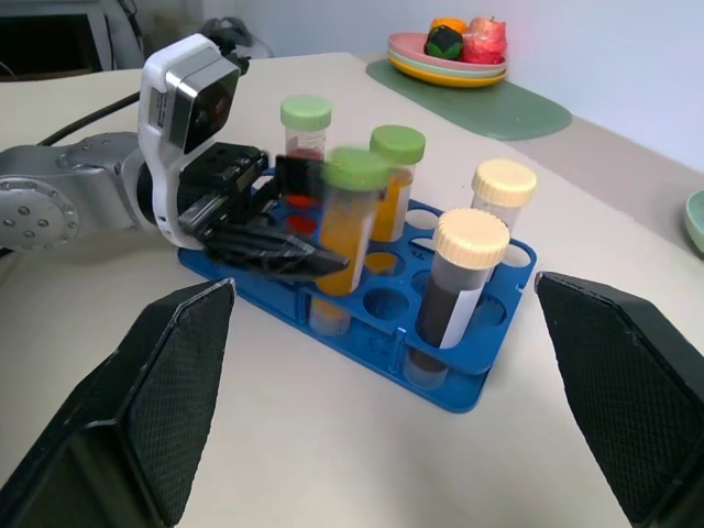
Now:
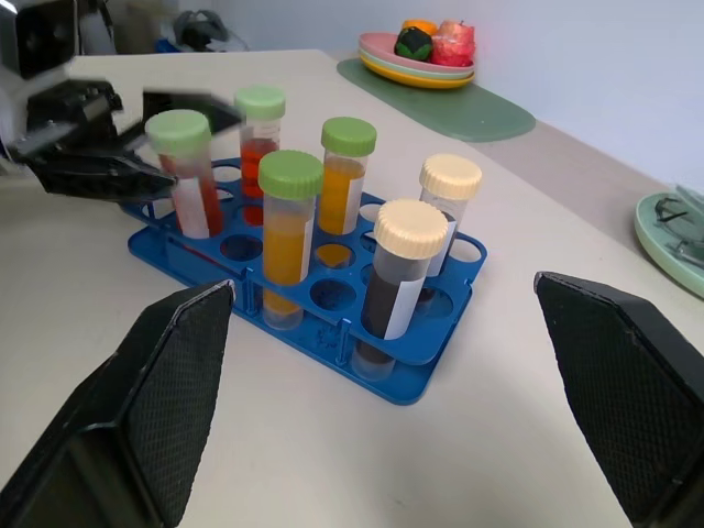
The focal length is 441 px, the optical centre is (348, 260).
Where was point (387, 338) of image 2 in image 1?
[443, 347]
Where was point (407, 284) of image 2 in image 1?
[466, 293]
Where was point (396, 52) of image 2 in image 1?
[426, 51]
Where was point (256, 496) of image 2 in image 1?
[319, 506]
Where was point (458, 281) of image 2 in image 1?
[509, 286]
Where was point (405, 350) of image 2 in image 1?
[460, 358]
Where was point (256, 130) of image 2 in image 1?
[301, 140]
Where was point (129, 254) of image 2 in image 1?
[179, 266]
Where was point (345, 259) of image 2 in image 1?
[391, 265]
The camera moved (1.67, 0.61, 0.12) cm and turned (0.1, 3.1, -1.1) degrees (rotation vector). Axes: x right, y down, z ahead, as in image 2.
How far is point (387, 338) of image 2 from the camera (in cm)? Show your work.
Same point in image 1: (443, 347)
Lens distortion: small
Corrected for the turn = (443, 347) rotated by (-0.1, -3.1, 1.1) degrees = (417, 348)
Parallax in x = 417 - 387 = 30 px
Pixels from centre = 417 - 348 = 69 px
Depth = (focal length * move right - pixels from centre * move ahead) / parallax = (441 * 1.67 - 69 * 0.12) / 30 = (736.47 - 8.28) / 30 = 728.19 / 30 = 24.3 cm
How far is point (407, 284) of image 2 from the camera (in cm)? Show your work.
Same point in image 1: (466, 293)
Lens distortion: small
Corrected for the turn = (466, 293) rotated by (-0.1, -3.1, 1.1) degrees = (440, 295)
Parallax in x = 440 - 407 = 33 px
Pixels from centre = 440 - 348 = 92 px
Depth = (focal length * move right - pixels from centre * move ahead) / parallax = (441 * 1.67 - 92 * 0.12) / 33 = (736.47 - 11.04) / 33 = 725.43 / 33 = 22.0 cm
